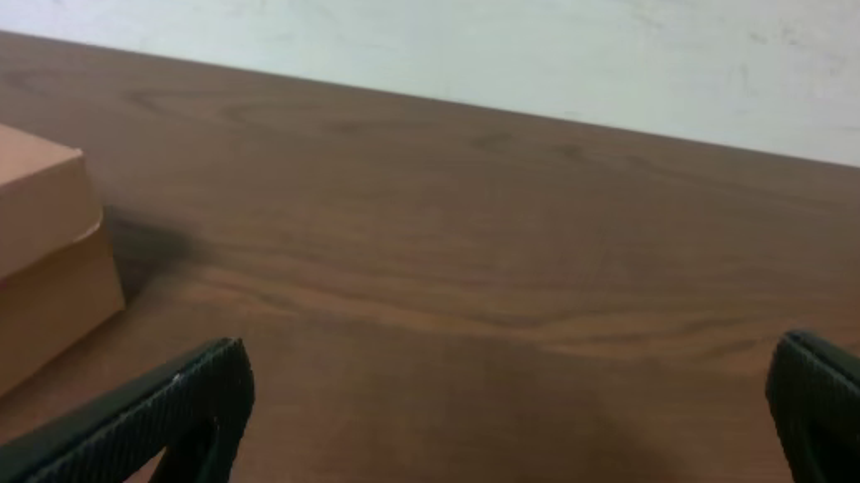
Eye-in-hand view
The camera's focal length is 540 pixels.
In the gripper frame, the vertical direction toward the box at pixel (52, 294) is down.
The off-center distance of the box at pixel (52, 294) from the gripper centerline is 21.4 cm to the left.
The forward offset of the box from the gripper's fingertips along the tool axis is 13.2 cm.
